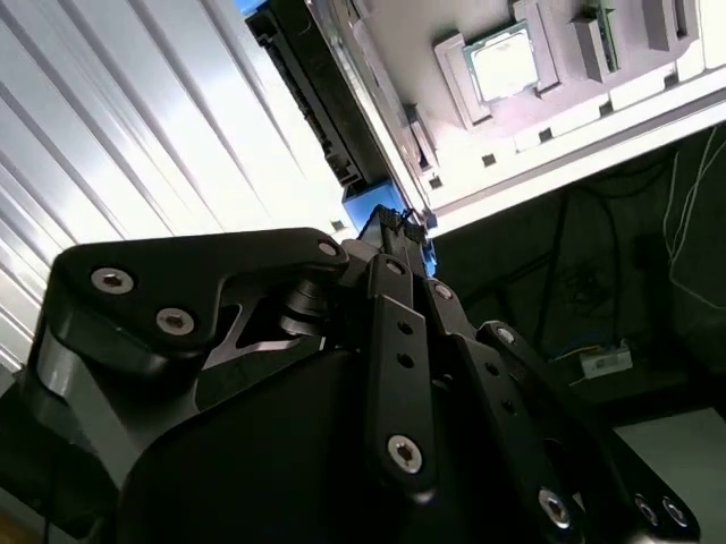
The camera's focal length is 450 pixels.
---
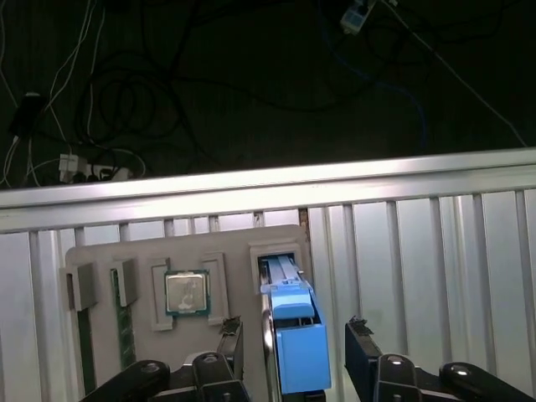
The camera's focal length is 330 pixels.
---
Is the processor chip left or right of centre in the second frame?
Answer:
left
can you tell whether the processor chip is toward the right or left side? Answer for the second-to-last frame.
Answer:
right
